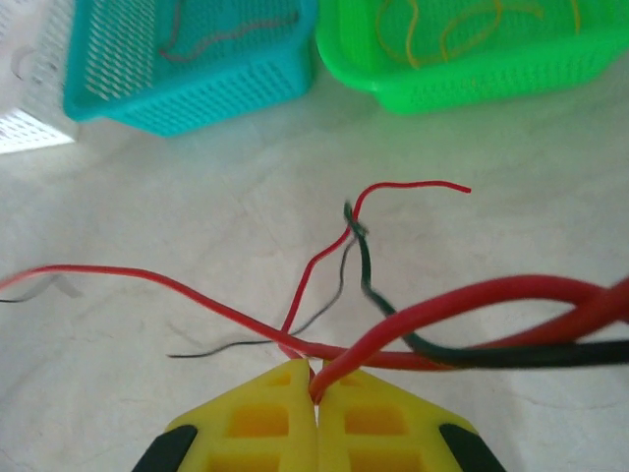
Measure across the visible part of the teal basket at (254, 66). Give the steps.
True size ≈ 24.5 cm
Opposite edges: (68, 67), (311, 67)
Size in pixels = 311 - 68 = 243 px
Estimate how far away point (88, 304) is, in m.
0.426
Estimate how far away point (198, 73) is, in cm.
32.5
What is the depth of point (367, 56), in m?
0.380
